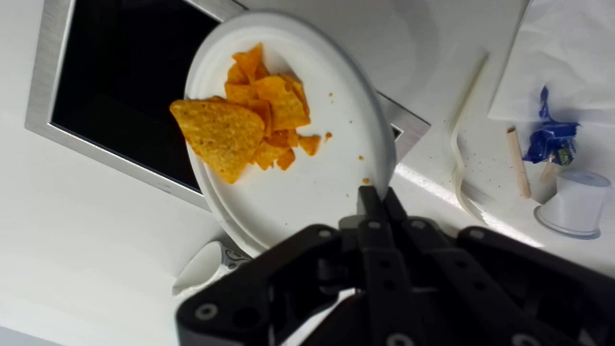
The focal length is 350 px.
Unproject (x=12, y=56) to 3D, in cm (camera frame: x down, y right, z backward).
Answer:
(-9.1, -22.9, -27.1)

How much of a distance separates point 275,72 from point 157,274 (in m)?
0.337

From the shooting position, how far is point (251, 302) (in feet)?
0.293

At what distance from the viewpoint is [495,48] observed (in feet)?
0.822

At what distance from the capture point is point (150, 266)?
16.15 inches

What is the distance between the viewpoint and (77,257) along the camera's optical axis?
40.7cm

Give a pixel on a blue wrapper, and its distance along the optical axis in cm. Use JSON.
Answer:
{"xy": [552, 142], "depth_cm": 28.7}

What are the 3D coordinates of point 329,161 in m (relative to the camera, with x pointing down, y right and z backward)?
(-0.007, 0.010, -0.180)

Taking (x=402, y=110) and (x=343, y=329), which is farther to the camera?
(x=402, y=110)

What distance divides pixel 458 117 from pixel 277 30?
18.5 cm

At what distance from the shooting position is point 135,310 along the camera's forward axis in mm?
463

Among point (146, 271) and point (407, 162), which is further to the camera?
point (146, 271)

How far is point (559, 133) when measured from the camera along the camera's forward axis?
0.280 metres

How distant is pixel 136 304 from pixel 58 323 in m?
0.134

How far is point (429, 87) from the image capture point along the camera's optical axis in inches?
10.60

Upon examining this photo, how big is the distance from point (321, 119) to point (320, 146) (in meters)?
0.014

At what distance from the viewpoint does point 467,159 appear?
1.003 ft

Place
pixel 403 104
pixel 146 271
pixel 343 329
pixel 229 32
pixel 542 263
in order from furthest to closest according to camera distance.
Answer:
1. pixel 146 271
2. pixel 403 104
3. pixel 229 32
4. pixel 542 263
5. pixel 343 329

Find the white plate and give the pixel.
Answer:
(322,188)
